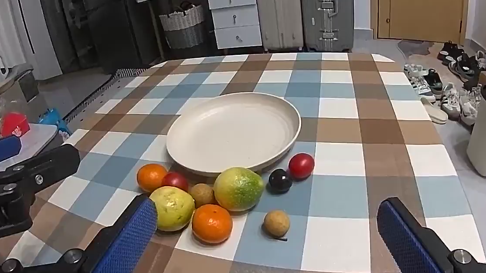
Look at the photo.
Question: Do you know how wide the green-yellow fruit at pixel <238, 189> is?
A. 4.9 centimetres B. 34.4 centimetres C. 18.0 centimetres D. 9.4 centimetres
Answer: A

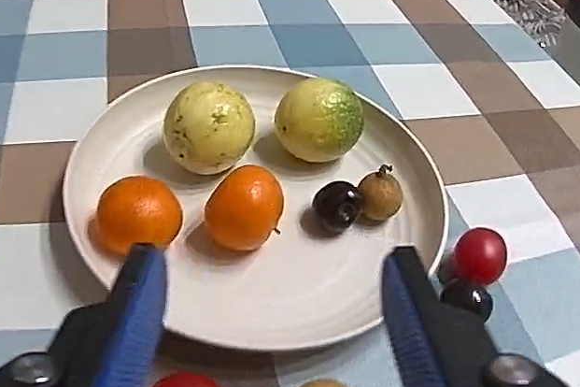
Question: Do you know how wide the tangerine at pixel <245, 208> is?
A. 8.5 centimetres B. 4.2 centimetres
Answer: B

